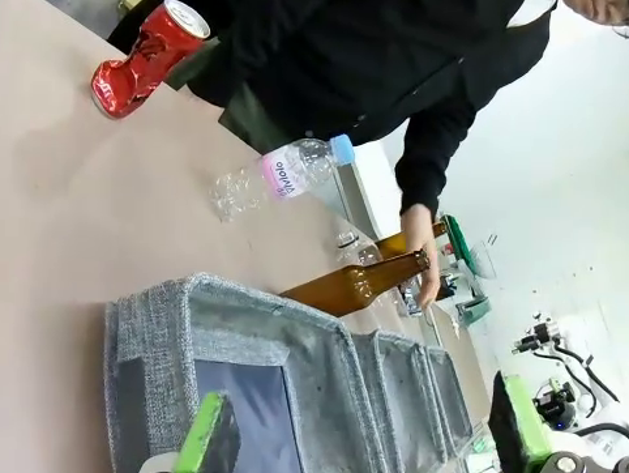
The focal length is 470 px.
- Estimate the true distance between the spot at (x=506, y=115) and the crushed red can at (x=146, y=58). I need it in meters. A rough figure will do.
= 2.45
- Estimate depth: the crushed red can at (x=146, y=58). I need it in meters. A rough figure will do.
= 0.38
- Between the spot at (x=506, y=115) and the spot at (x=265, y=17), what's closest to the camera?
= spot at (x=265, y=17)
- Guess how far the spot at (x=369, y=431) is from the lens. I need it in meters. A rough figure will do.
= 0.47
